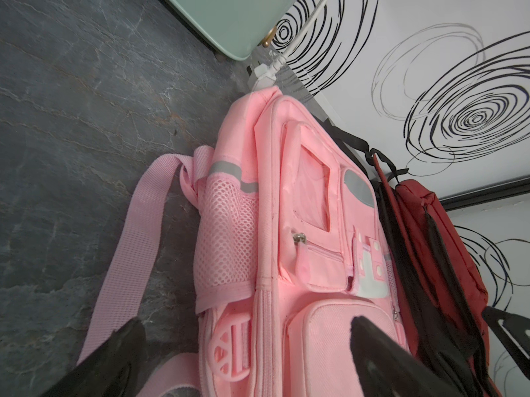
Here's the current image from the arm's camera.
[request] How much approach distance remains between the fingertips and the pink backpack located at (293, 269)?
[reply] 6.7cm.
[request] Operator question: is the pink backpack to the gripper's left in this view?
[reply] Nope.
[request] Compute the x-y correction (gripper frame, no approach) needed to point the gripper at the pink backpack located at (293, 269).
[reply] 3.6cm right / 3.3cm down.
